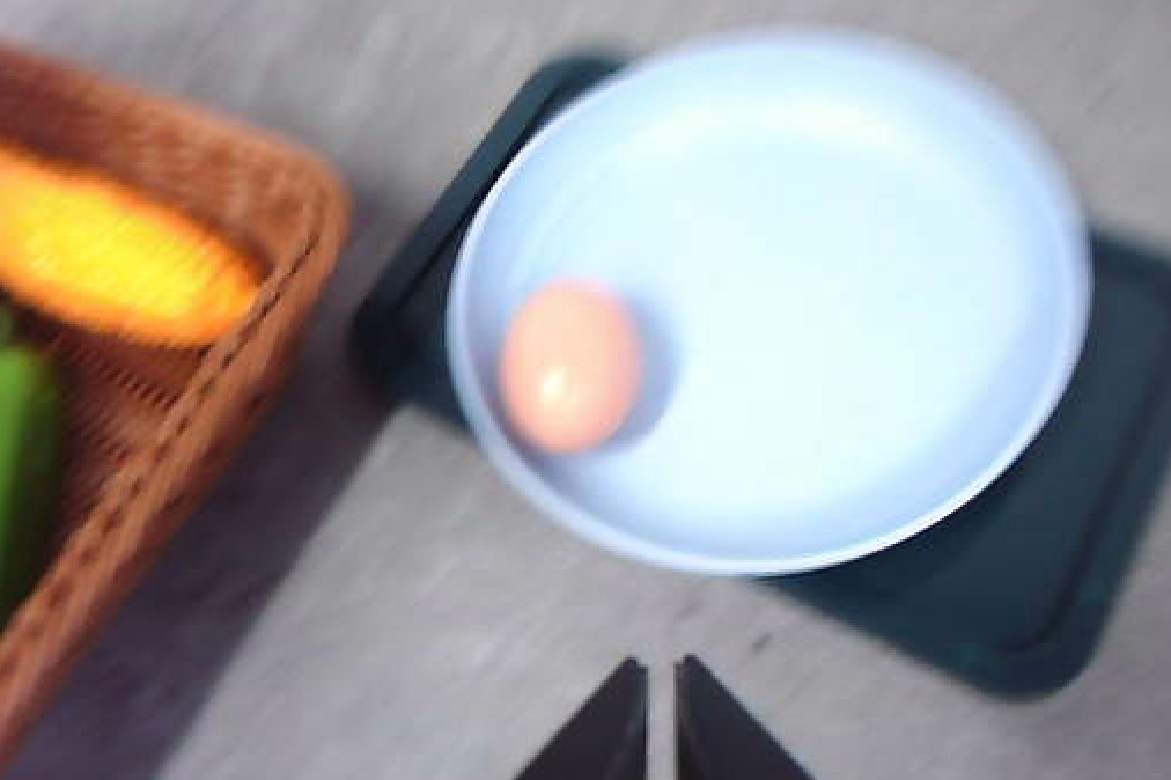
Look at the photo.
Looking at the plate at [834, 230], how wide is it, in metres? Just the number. 0.199
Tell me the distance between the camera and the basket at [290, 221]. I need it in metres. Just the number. 0.336
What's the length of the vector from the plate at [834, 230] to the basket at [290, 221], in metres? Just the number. 0.181
